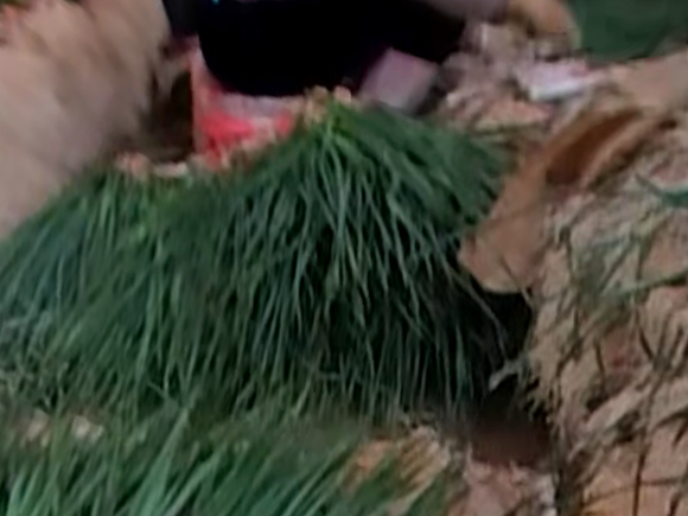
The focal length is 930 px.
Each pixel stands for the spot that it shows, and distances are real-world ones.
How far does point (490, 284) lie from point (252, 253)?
12.50 inches

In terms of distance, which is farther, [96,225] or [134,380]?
[96,225]

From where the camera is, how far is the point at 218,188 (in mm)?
1379

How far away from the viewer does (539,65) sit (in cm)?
190.5

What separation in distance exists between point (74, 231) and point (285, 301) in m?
0.401

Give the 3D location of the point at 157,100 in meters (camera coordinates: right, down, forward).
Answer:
(-0.397, -0.335, 2.008)

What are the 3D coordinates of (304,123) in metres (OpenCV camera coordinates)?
(-0.066, -0.224, 1.565)

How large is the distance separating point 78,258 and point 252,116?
1.597ft

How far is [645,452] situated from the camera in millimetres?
775

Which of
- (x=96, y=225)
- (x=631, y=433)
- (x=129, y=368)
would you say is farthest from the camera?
(x=96, y=225)

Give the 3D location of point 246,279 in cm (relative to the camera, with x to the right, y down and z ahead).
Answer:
(-12.7, 2.8, 122.0)

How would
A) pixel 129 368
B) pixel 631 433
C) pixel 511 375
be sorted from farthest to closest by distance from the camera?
pixel 129 368 > pixel 511 375 > pixel 631 433

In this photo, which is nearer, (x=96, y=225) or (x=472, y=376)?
(x=472, y=376)

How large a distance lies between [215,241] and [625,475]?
0.661 metres

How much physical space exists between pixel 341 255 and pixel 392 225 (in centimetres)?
7.5

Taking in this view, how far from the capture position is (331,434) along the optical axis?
1153mm

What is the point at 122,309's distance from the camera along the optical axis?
1.257 m

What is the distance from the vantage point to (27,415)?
1.103m

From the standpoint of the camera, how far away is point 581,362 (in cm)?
93.0

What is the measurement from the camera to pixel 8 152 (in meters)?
1.482

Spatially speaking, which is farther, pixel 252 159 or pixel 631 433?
pixel 252 159

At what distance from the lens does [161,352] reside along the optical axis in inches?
46.93

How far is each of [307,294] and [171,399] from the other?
0.214 metres
